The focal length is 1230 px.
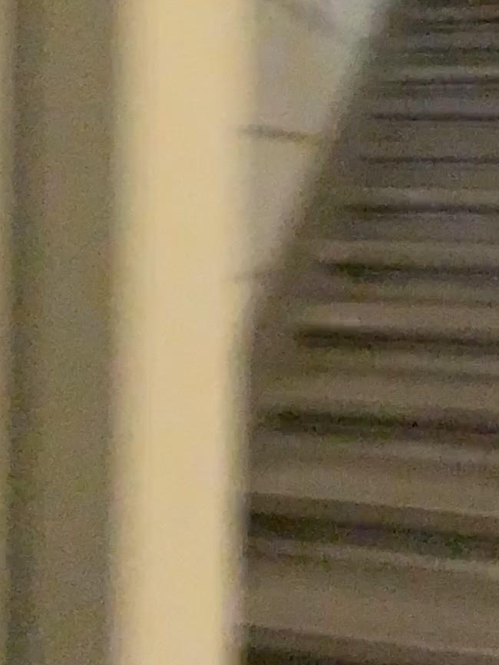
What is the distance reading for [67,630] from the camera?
80 centimetres

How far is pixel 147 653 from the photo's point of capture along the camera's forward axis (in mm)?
1395

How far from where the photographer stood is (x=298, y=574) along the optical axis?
234 centimetres

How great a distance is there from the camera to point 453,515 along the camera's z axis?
2.43 metres

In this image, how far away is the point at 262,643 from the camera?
2226mm

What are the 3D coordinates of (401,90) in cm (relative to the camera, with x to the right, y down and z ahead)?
(54, -86, 431)

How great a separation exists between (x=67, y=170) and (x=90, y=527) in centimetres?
22

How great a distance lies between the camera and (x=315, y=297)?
3116 mm

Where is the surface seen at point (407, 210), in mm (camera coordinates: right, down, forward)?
(449, -346, 3491)

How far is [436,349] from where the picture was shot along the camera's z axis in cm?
290

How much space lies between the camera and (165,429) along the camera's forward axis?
1.34 meters

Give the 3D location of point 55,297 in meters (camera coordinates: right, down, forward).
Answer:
(-0.12, -0.02, 0.77)

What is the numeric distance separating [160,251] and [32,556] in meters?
0.52

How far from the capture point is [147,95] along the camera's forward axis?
1.15 metres
